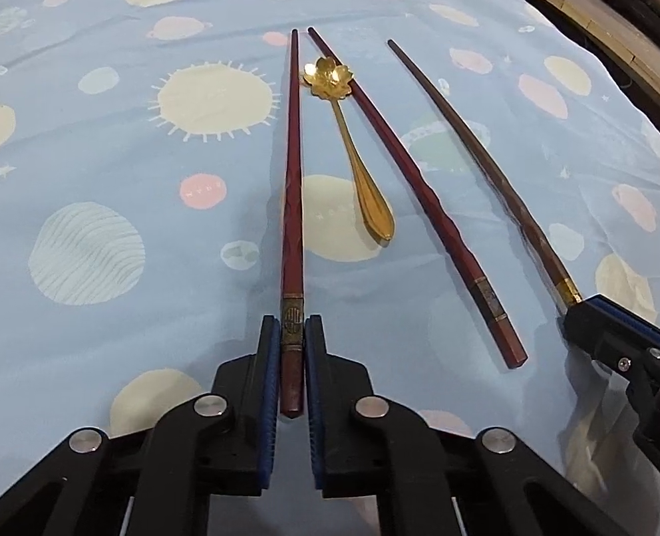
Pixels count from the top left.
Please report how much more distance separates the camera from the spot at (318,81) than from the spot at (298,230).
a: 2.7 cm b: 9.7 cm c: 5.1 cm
c
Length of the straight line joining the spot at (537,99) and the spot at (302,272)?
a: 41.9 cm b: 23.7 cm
b
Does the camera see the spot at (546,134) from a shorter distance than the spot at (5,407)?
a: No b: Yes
a
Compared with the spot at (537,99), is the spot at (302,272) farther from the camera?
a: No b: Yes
a
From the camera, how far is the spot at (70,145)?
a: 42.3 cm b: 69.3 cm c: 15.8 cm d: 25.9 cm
c
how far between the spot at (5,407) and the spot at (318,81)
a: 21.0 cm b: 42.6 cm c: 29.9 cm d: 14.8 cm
a
